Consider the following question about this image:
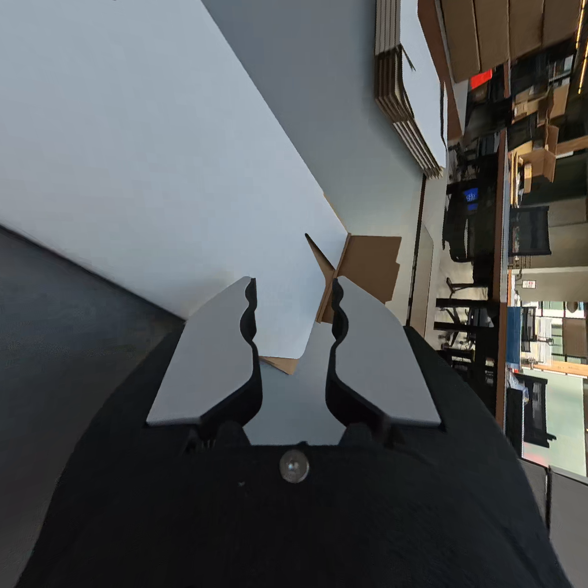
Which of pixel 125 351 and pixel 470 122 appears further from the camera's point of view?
pixel 470 122

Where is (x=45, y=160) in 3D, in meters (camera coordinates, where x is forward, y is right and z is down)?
(0.094, -0.094, -0.051)

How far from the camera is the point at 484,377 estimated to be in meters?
1.363

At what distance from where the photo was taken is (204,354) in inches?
3.15

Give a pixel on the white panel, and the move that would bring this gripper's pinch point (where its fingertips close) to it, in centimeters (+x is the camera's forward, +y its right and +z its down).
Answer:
[159,143], offset (-2.2, -6.8, -6.7)

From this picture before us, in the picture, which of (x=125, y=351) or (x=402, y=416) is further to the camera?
(x=125, y=351)

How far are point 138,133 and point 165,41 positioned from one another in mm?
52

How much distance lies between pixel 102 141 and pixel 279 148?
114 millimetres

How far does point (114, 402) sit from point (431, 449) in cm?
8.0

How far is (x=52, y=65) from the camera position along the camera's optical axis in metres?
0.095

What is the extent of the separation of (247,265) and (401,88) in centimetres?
30.2

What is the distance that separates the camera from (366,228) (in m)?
0.291

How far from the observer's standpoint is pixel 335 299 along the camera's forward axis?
0.395ft

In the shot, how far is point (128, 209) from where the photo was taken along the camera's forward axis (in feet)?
0.374

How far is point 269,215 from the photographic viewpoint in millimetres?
178

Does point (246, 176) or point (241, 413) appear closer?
point (241, 413)

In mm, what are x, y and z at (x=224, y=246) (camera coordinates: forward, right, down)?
(151, -43, -29)

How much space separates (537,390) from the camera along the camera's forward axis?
5.647 feet
